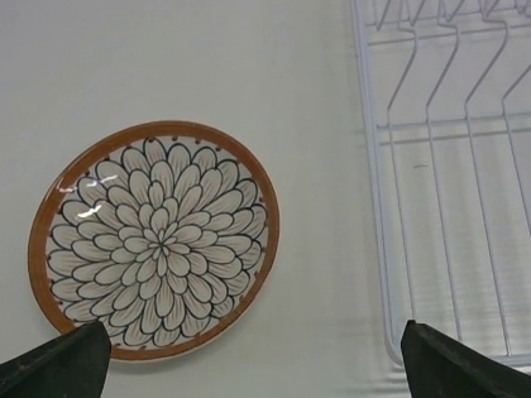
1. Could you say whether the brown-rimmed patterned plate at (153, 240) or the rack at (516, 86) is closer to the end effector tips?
the brown-rimmed patterned plate
